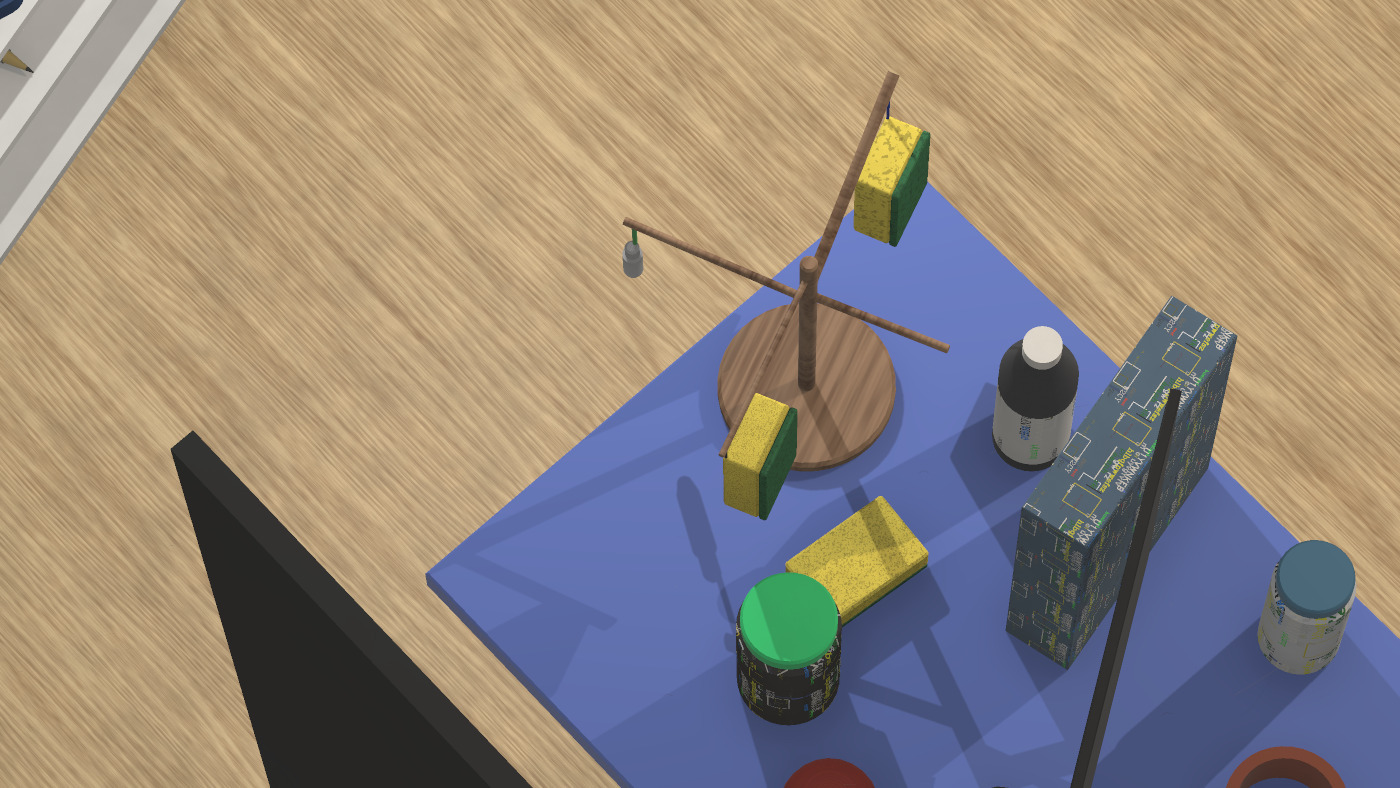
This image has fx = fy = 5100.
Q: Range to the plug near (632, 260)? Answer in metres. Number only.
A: 3.90
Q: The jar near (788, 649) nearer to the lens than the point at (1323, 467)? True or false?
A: True
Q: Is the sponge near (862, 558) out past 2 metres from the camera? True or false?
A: True
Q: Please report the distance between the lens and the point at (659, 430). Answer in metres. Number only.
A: 4.00
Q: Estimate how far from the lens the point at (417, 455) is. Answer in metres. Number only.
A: 4.97
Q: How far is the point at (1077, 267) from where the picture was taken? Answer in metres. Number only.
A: 5.04
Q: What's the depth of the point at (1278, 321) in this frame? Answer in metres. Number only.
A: 5.02
